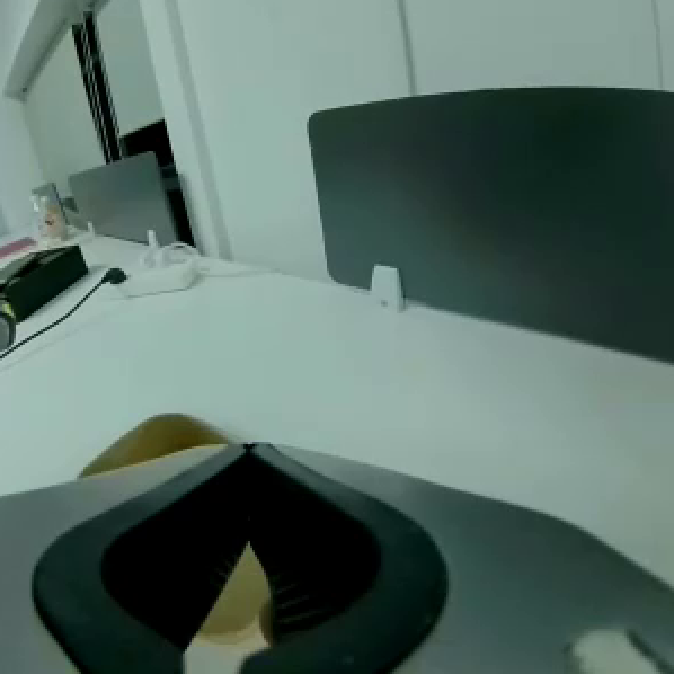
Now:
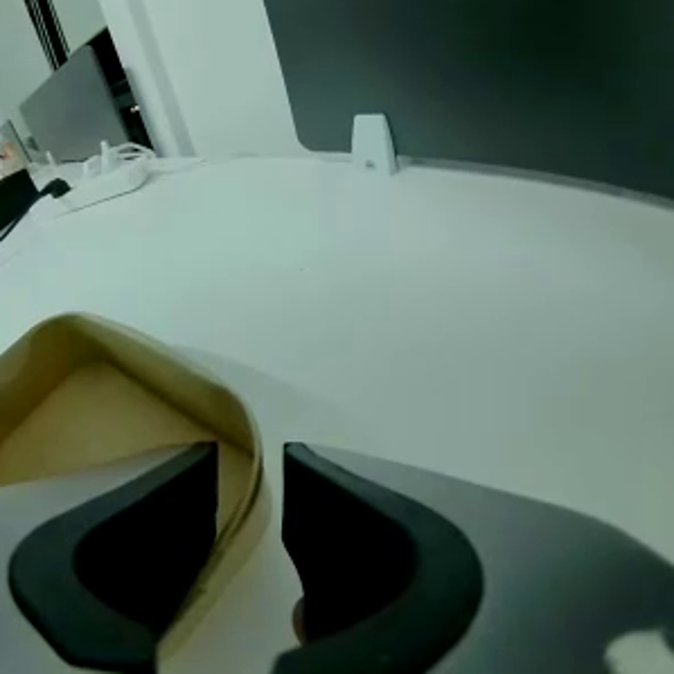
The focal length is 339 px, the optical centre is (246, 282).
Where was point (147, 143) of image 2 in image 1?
[190, 236]
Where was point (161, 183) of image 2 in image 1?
[207, 285]
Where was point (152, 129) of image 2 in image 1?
[194, 221]
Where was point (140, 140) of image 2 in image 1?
[185, 234]
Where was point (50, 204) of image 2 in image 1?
[108, 289]
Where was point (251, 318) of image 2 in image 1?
[296, 426]
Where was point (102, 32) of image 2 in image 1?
[158, 123]
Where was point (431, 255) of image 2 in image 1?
[424, 388]
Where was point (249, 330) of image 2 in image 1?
[295, 435]
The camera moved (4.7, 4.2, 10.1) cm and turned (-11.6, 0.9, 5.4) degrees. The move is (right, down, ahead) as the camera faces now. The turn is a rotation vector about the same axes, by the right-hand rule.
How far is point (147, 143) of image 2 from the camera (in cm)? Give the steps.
In image 1: (190, 236)
Lens distortion: too large to triangulate
Estimated depth ≈ 71.2 cm
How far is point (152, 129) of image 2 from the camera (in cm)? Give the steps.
In image 1: (194, 221)
Lens distortion: too large to triangulate
Estimated depth ≈ 69.5 cm
